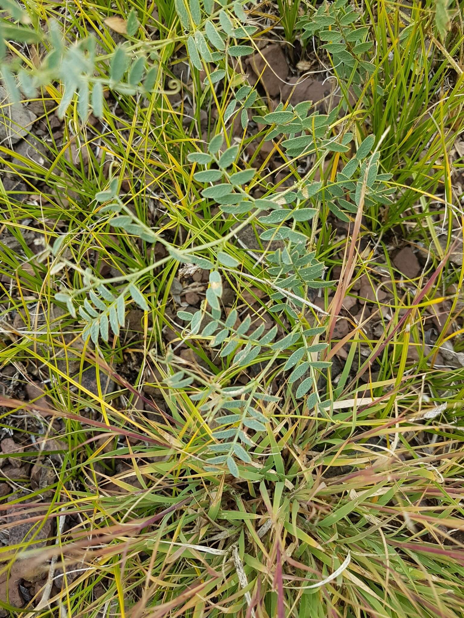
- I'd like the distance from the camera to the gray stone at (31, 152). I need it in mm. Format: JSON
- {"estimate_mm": 523}
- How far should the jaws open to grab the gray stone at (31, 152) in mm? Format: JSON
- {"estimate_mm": 33}
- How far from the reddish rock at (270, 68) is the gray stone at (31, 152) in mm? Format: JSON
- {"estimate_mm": 225}
